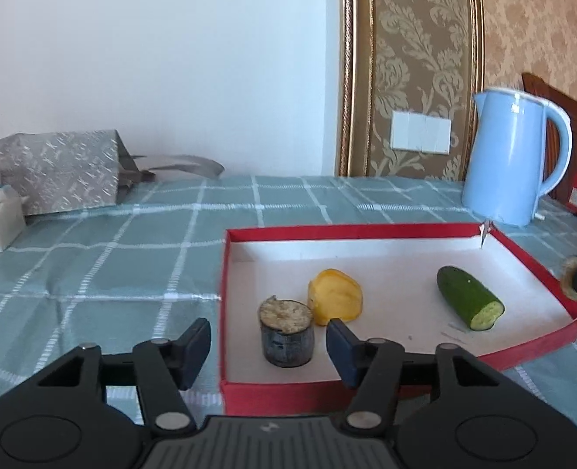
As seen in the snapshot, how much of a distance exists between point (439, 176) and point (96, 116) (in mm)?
868

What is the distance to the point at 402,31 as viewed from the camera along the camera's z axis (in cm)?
61.1

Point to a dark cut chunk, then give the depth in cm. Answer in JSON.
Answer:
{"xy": [286, 338], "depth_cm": 18.9}

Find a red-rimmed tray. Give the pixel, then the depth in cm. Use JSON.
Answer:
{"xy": [360, 232], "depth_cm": 33.4}

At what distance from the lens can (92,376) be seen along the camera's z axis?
0.228 ft

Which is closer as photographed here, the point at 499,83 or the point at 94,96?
the point at 94,96

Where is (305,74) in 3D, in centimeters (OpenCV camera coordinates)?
(4.4, -37.8, 70.6)

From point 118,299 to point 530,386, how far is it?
0.34m

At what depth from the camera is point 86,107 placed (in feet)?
2.08

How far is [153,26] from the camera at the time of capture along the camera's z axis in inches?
23.38

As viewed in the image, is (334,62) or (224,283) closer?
(224,283)

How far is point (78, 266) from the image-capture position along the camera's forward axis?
0.962 ft

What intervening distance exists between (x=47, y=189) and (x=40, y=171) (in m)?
0.03

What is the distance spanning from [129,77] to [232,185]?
1.307 feet

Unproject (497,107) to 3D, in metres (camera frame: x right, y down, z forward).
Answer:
(0.360, -0.219, 0.442)

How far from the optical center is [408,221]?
1.456 feet

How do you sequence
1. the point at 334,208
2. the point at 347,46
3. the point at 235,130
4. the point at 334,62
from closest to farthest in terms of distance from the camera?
1. the point at 334,208
2. the point at 347,46
3. the point at 334,62
4. the point at 235,130

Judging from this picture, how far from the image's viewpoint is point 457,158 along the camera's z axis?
75.9 cm

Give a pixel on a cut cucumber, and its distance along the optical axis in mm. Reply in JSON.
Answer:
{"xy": [469, 297], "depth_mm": 233}

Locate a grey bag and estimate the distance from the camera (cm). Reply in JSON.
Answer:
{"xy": [51, 170], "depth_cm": 39.8}

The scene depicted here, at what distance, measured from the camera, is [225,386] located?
5.75 inches
